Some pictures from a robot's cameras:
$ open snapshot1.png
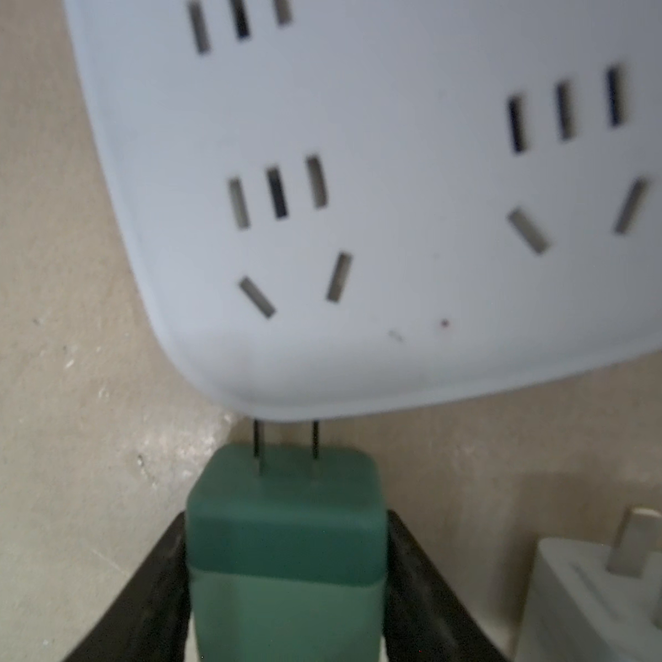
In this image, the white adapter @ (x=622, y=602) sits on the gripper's right.
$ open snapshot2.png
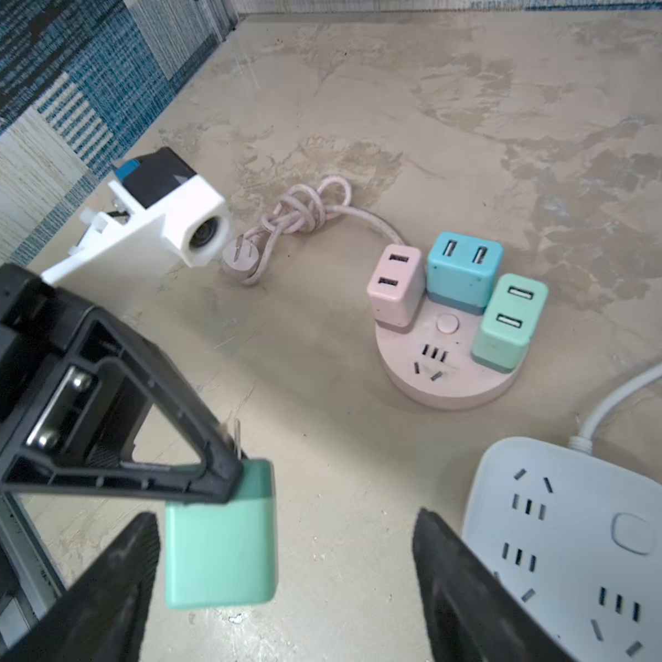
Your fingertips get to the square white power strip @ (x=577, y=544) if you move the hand 151 mm right, 92 mm down and 60 mm forward.
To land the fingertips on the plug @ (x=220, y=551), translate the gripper 22 mm left, 40 mm down and 25 mm forward.
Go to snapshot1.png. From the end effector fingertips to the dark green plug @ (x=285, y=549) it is 23 mm.
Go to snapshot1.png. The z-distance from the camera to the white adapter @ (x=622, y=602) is 76 mm.
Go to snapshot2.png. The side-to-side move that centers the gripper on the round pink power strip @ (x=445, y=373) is 109 mm right.
